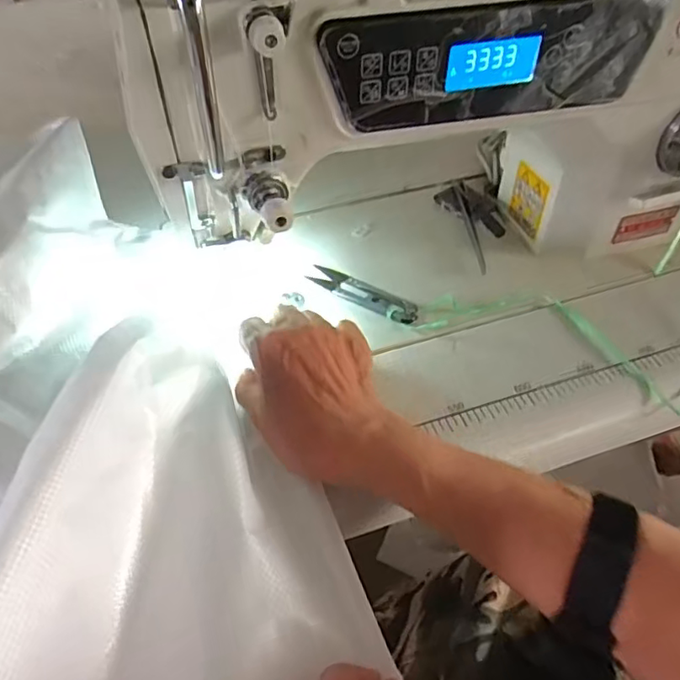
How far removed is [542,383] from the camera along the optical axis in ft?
1.314

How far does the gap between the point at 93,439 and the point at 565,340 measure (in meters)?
0.316

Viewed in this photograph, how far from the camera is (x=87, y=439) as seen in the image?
0.918 feet

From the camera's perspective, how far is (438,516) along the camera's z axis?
0.994 feet

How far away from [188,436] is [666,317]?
34.4 centimetres

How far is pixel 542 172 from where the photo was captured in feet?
1.473

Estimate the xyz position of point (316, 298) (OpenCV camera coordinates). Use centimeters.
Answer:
(-1.8, -3.2, 45.9)

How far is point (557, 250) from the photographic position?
0.476m

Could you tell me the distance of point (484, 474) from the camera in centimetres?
30.6

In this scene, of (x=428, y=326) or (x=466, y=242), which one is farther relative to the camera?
(x=466, y=242)

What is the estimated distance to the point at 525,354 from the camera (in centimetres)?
41.7

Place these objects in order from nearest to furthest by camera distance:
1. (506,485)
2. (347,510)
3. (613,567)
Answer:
(613,567), (506,485), (347,510)

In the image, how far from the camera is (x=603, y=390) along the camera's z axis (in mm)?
397

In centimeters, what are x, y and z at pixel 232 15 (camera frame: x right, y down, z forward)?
(-5.1, -15.5, 28.5)

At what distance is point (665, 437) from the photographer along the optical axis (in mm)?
1057

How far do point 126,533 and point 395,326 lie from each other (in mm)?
232

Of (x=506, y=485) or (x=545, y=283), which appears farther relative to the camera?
(x=545, y=283)

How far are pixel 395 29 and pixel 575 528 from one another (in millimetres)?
262

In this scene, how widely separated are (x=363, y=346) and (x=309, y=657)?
0.173m

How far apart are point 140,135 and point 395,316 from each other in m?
0.211

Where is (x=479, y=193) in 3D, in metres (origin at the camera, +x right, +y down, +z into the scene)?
(0.124, -0.130, 0.529)

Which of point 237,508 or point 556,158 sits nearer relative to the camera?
point 237,508

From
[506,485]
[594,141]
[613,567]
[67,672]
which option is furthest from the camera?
[594,141]
